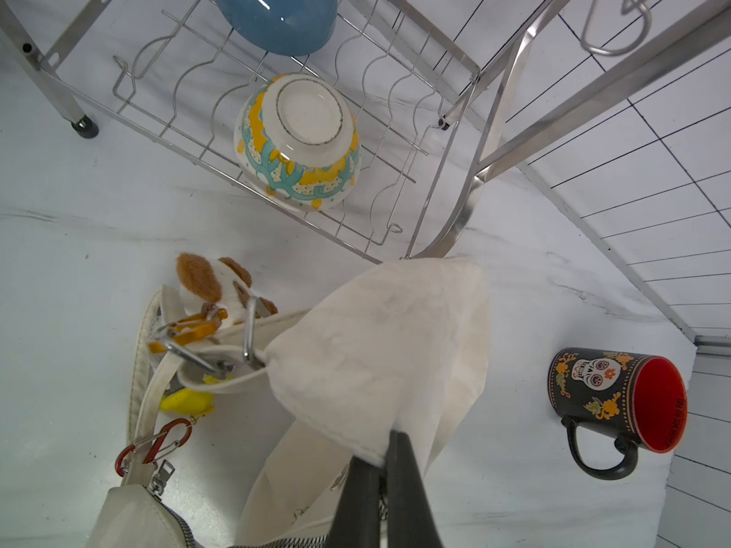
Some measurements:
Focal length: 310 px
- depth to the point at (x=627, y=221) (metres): 0.45
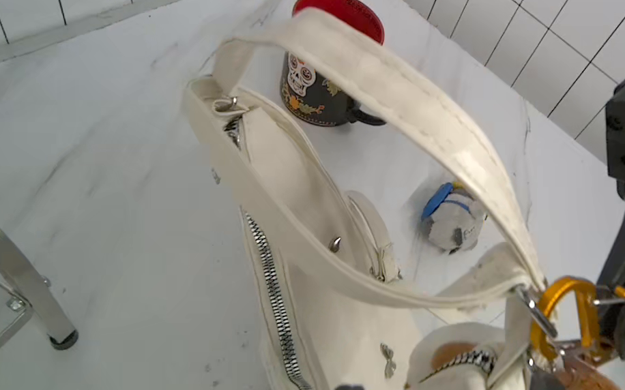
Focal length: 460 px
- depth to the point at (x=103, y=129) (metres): 0.50
